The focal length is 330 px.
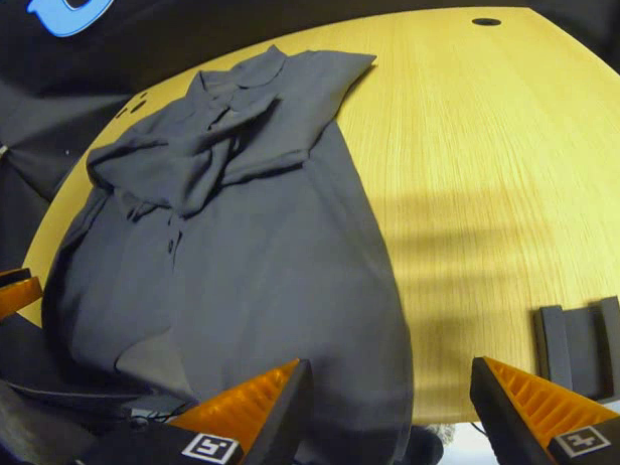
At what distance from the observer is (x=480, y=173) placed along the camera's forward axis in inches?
8.63

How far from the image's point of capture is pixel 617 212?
5.92 inches

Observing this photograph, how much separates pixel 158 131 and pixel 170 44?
363 millimetres

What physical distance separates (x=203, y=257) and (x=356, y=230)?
0.432 ft

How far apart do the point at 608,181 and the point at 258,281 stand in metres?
0.28

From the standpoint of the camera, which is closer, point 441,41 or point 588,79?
point 588,79

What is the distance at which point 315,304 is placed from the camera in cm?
20.3

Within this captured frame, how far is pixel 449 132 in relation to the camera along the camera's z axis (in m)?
0.26

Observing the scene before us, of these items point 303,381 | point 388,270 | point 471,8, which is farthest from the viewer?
point 471,8

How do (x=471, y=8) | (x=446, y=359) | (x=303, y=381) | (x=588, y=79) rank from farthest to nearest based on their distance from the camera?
(x=471, y=8) > (x=588, y=79) > (x=446, y=359) > (x=303, y=381)

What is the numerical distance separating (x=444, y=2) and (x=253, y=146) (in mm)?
575

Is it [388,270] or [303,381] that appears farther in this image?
[388,270]

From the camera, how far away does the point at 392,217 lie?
8.95 inches

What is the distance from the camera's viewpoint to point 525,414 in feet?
0.24

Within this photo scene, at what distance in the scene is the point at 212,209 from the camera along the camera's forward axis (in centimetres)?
29.2

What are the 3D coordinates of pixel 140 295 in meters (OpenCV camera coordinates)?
(-0.165, 0.066, 0.274)

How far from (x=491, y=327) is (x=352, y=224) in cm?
12.5

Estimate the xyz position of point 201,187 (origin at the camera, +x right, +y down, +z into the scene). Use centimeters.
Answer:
(-10.2, -4.6, 28.8)

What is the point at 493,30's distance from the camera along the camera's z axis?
0.37 metres

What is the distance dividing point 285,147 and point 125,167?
0.725 ft

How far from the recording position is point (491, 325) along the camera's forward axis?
156 mm

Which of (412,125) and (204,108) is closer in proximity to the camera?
(412,125)

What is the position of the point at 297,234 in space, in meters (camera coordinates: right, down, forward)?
(-0.010, 0.001, 0.245)
